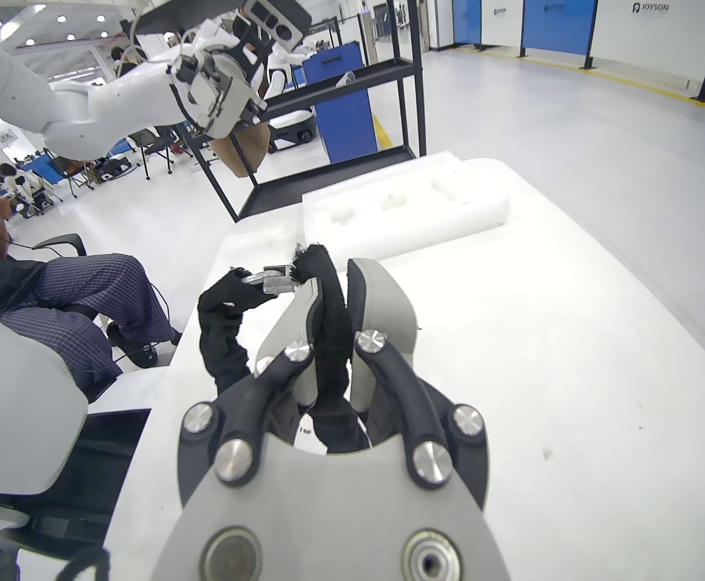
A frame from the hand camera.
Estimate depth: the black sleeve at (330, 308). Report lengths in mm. ~114 millimeters
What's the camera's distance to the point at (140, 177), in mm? ~3924 millimeters
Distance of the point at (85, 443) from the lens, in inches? ~22.7 inches
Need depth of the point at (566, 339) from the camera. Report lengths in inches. ~9.7 inches
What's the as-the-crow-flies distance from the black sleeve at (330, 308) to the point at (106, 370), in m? ~0.986 meters
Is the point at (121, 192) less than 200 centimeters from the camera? nope
